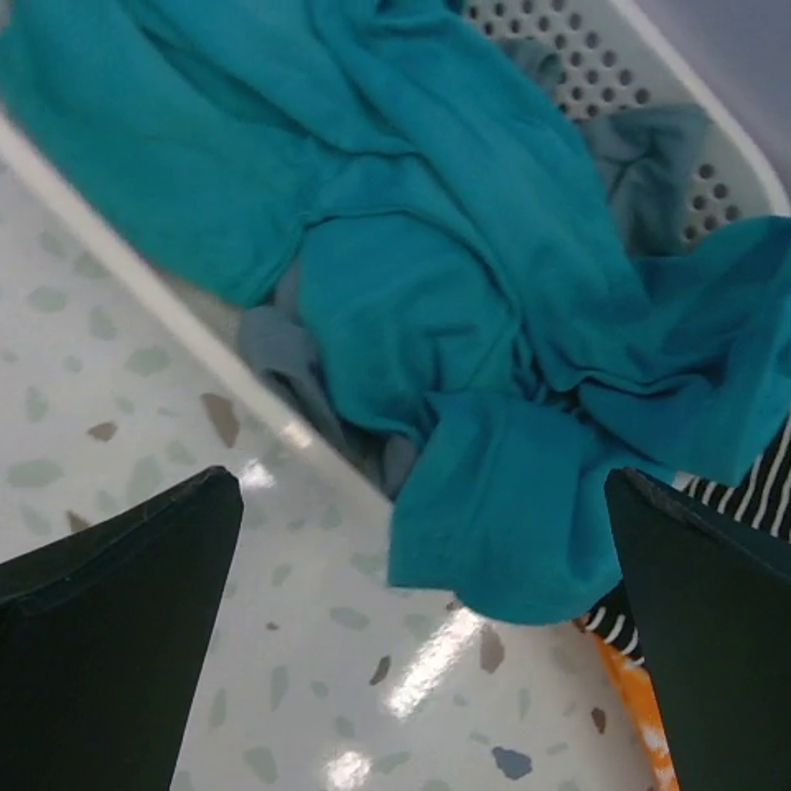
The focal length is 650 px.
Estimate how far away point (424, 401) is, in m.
0.250
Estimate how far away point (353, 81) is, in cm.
27.3
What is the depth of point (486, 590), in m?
0.199
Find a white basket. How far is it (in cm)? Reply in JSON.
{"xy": [620, 65], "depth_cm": 29.7}
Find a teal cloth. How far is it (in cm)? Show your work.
Location: (368, 139)
Edges: (4, 31), (726, 480)
Apparent size = sqrt((726 - 4)^2 + (480 - 31)^2) = 850 px
Actual size ≈ 31.8 cm
Depth = focal length * actual size / apparent size = 650 * 31.8 / 850 = 24.3 cm
